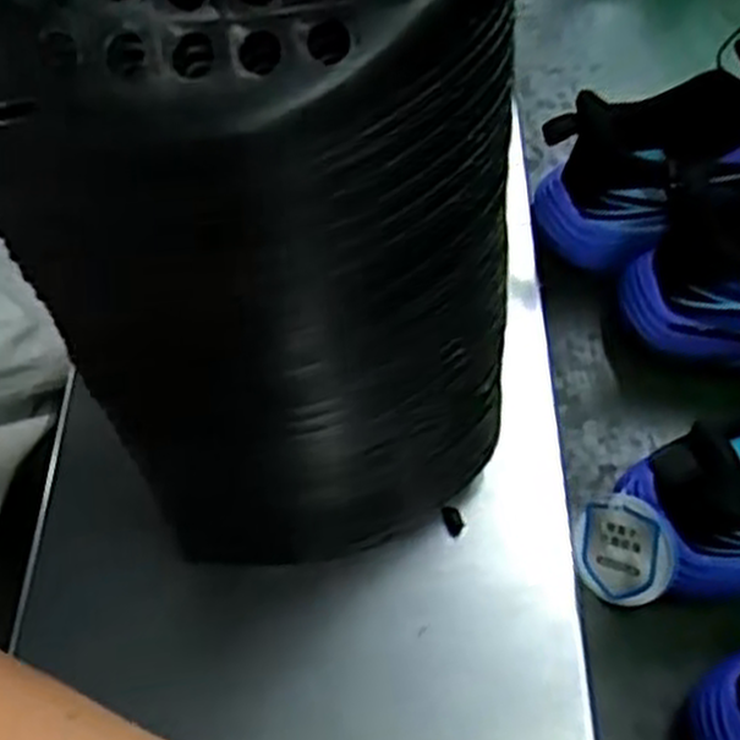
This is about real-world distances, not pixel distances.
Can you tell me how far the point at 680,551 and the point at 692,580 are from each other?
1.7cm

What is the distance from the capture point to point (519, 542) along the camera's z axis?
0.44m

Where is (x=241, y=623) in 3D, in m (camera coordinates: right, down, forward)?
(-0.055, 0.110, 0.419)

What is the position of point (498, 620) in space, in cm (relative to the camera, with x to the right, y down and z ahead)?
(5.5, 10.7, 41.6)

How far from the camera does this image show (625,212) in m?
0.53

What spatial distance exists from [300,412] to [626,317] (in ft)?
0.81

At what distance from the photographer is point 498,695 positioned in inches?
15.63

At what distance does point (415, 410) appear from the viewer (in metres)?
0.37

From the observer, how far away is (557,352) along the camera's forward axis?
528mm

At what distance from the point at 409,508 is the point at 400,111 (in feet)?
0.67

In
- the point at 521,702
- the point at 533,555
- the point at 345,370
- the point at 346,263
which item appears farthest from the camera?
the point at 533,555

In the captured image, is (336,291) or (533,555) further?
(533,555)

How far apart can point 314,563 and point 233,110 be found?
23.3 cm

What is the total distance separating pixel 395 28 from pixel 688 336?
11.77 inches

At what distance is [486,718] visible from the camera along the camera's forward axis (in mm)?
390

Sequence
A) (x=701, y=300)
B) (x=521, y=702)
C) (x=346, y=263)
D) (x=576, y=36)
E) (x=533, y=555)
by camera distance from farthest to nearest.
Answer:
1. (x=576, y=36)
2. (x=701, y=300)
3. (x=533, y=555)
4. (x=521, y=702)
5. (x=346, y=263)

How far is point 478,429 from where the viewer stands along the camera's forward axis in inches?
16.30

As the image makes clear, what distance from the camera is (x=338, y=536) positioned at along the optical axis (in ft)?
1.36

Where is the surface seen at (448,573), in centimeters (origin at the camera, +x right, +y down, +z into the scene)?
(3.4, 8.9, 42.8)

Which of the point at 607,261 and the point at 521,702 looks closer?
the point at 521,702

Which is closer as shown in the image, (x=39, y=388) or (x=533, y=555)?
(x=533, y=555)

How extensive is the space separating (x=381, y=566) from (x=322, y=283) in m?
0.18

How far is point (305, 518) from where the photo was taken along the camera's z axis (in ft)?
1.32
